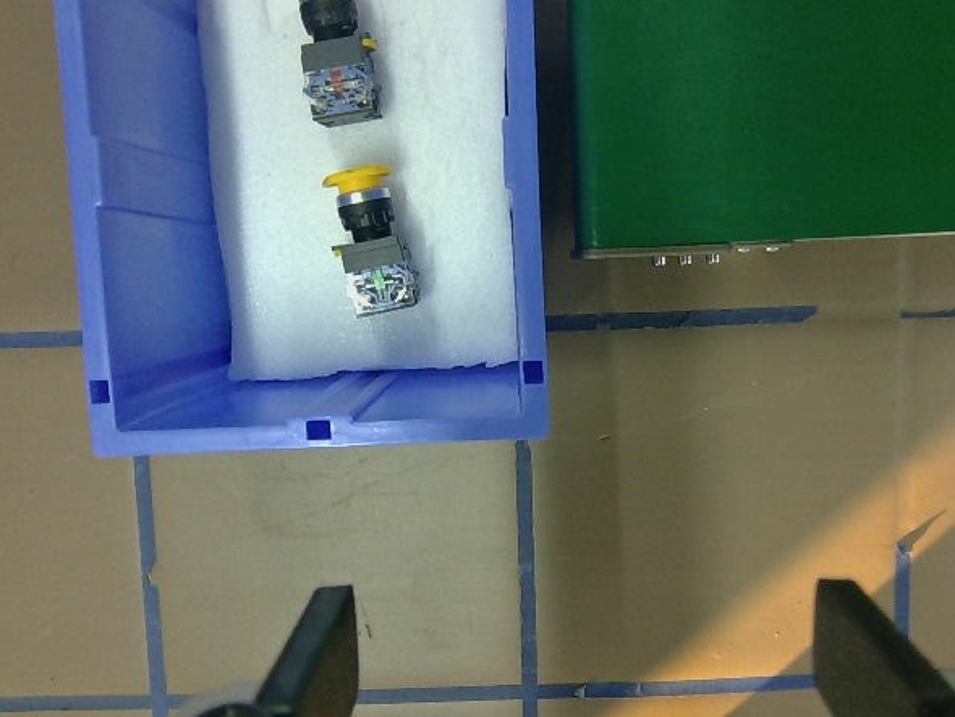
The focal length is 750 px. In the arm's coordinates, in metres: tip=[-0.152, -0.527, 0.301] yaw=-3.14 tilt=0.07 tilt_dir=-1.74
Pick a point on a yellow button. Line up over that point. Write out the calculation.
Yellow button: pixel (366, 240)
Going straight down, the gripper lands at: (539, 402)
Gap right in the picture ≈ -0.094 m
Gap up in the picture ≈ 0.099 m
Picture right, in the arm's axes = (cos(yaw), sin(yaw)) = (cos(-3.14), sin(-3.14)) = (-1.000, -0.002)
Picture up, in the arm's axes = (-sin(yaw), cos(yaw)) = (0.002, -1.000)
Move = gap right · picture right + gap up · picture up = -0.094 · (-1.000, -0.002) + 0.099 · (0.002, -1.000) = (0.094, -0.099) m
New position = tip + move = (-0.152, -0.527) + (0.094, -0.099) = (-0.058, -0.626) m
Length of the move = √(0.094² + (-0.099)²) = 0.137 m
Lined up before moving (within 0.02 m)? 0.137 ≥ 0.02, so no
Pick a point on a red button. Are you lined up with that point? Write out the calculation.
Red button: pixel (329, 36)
Going straight down, the gripper lands at: (539, 402)
Gap right in the picture ≈ -0.110 m
Gap up in the picture ≈ 0.207 m
Picture right, in the arm's axes = (cos(yaw), sin(yaw)) = (cos(-3.14), sin(-3.14)) = (-1.000, -0.002)
Picture up, in the arm's axes = (-sin(yaw), cos(yaw)) = (0.002, -1.000)
Move = gap right · picture right + gap up · picture up = -0.110 · (-1.000, -0.002) + 0.207 · (0.002, -1.000) = (0.110, -0.207) m
New position = tip + move = (-0.152, -0.527) + (0.110, -0.207) = (-0.042, -0.734) m
Length of the move = √(0.110² + (-0.207)²) = 0.234 m
Lined up (within 0.02 m)? 0.234 ≥ 0.02, so no
